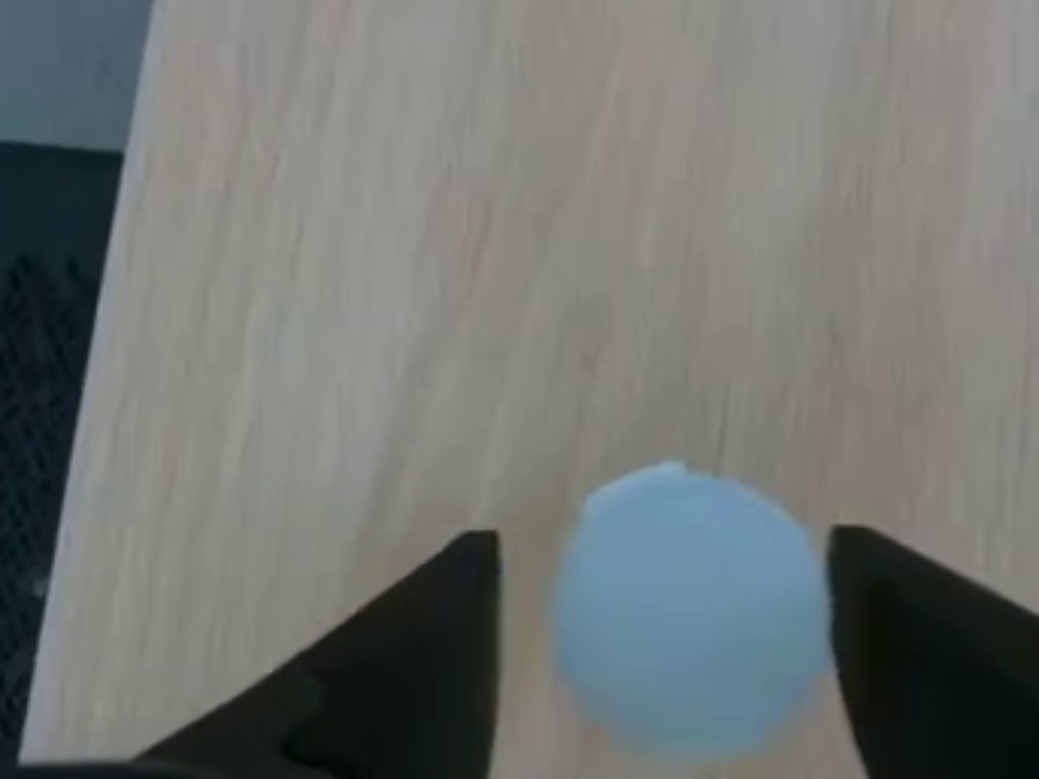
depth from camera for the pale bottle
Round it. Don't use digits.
Nine centimetres
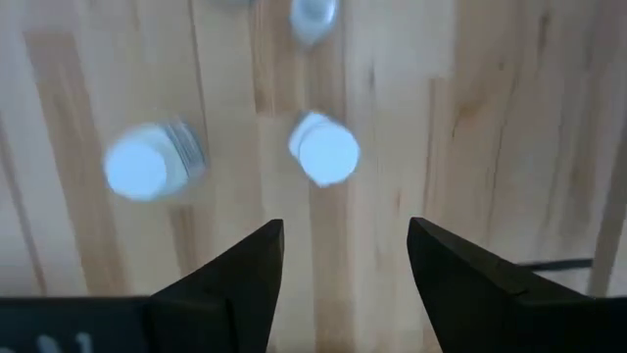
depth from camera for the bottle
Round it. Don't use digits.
Twenty-one centimetres
